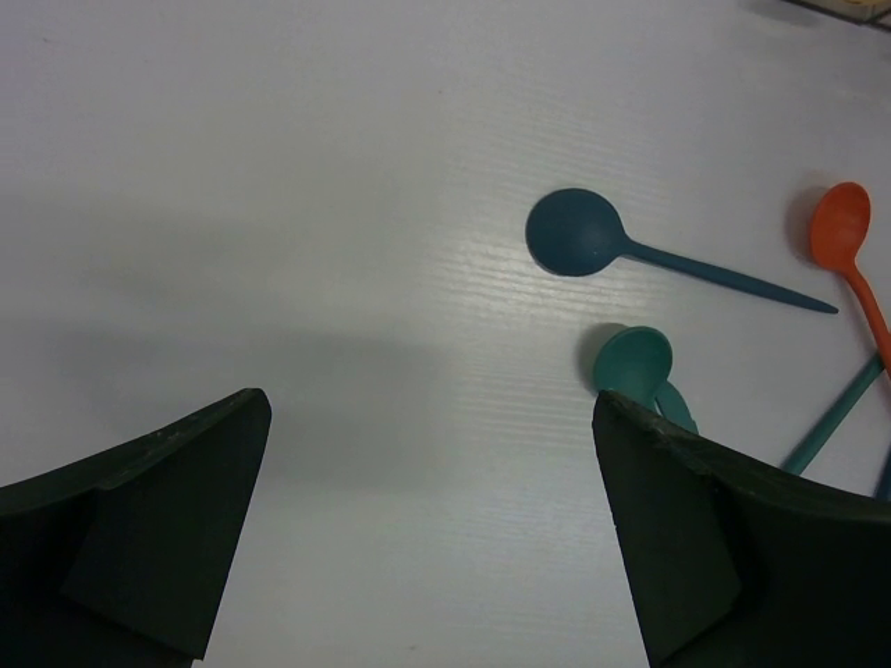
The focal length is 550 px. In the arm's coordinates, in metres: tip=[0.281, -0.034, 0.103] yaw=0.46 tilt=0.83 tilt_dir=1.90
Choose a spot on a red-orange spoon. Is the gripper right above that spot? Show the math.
Red-orange spoon: at (840, 223)
Spot straight below the gripper: (403, 361)
Offset right in the image: about 0.219 m
Offset up in the image: about 0.068 m
Image right, in the arm's axes = (cos(yaw), sin(yaw)) = (cos(0.46), sin(0.46)) = (0.896, 0.444)
Image up, in the arm's axes = (-sin(yaw), cos(yaw)) = (-0.444, 0.896)
Move = offset right * image right + offset up * image up = 0.219 * (0.896, 0.444) + 0.068 * (-0.444, 0.896) = (0.166, 0.158) m
New position = tip + move = (0.281, -0.034) + (0.166, 0.158) = (0.447, 0.124) m
Distance to move = sqrt(0.166^2 + 0.158^2) = 0.229 m
Lined up (within 0.02 m)? 0.229 >= 0.02, so no
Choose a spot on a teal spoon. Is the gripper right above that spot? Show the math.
Teal spoon: at (632, 368)
Spot straight below the gripper: (403, 361)
Offset right in the image: about 0.110 m
Offset up in the image: about -0.004 m
Image right, in the arm's axes = (cos(yaw), sin(yaw)) = (cos(0.46), sin(0.46)) = (0.896, 0.444)
Image up, in the arm's axes = (-sin(yaw), cos(yaw)) = (-0.444, 0.896)
Move = offset right * image right + offset up * image up = 0.110 * (0.896, 0.444) + (-0.004) * (-0.444, 0.896) = (0.100, 0.045) m
New position = tip + move = (0.281, -0.034) + (0.100, 0.045) = (0.381, 0.011) m
Distance to move = sqrt(0.100^2 + 0.045^2) = 0.110 m
Lined up (within 0.02 m)? 0.110 >= 0.02, so no
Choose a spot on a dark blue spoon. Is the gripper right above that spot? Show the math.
Dark blue spoon: at (577, 235)
Spot straight below the gripper: (403, 361)
Offset right in the image: about 0.079 m
Offset up in the image: about 0.059 m
Image right, in the arm's axes = (cos(yaw), sin(yaw)) = (cos(0.46), sin(0.46)) = (0.896, 0.444)
Image up, in the arm's axes = (-sin(yaw), cos(yaw)) = (-0.444, 0.896)
Move = offset right * image right + offset up * image up = 0.079 * (0.896, 0.444) + 0.059 * (-0.444, 0.896) = (0.045, 0.088) m
New position = tip + move = (0.281, -0.034) + (0.045, 0.088) = (0.326, 0.054) m
Distance to move = sqrt(0.045^2 + 0.088^2) = 0.099 m
Lined up (within 0.02 m)? 0.099 >= 0.02, so no
